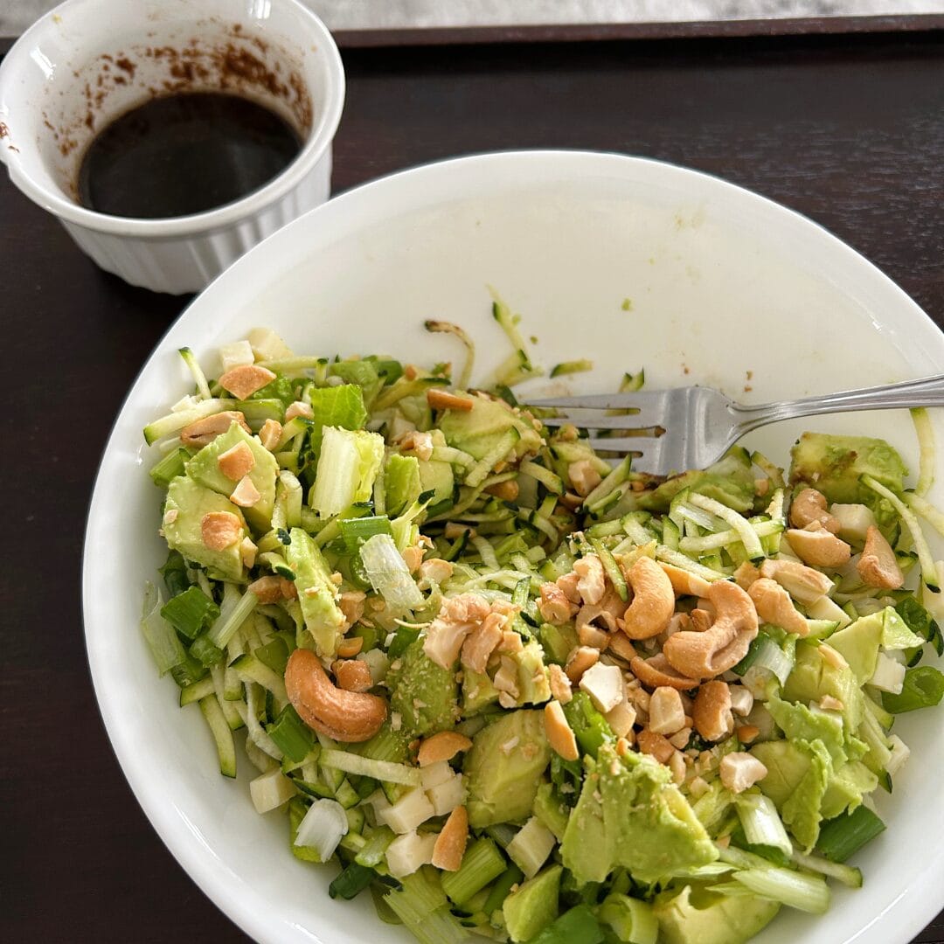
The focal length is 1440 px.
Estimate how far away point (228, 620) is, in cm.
34.9
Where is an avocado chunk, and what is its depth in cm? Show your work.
Location: (633, 822)
Endpoints: (578, 802), (716, 853)
Apparent size = sqrt((716 - 578)^2 + (853 - 802)^2) = 147 px
Actual size ≈ 3.2 cm
Depth = focal length * actual size / apparent size = 1440 * 3.2 / 147 = 31.3 cm
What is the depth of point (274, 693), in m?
0.349
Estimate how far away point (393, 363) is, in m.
0.409
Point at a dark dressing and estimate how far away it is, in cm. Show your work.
Location: (184, 155)
Endpoints: (79, 179), (295, 132)
Apparent size = sqrt((295 - 79)^2 + (179 - 132)^2) = 221 px
Actual size ≈ 6.8 cm
Depth = focal length * actual size / apparent size = 1440 * 6.8 / 221 = 44.3 cm
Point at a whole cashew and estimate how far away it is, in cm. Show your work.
Location: (716, 637)
Endpoints: (682, 674), (748, 597)
Apparent size = sqrt((748 - 682)^2 + (674 - 597)^2) = 101 px
Actual size ≈ 2.4 cm
Depth = focal length * actual size / apparent size = 1440 * 2.4 / 101 = 34.2 cm
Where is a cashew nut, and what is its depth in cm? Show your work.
Location: (330, 701)
Endpoints: (285, 668), (375, 733)
Apparent size = sqrt((375 - 285)^2 + (733 - 668)^2) = 111 px
Actual size ≈ 2.6 cm
Depth = focal length * actual size / apparent size = 1440 * 2.6 / 111 = 33.7 cm
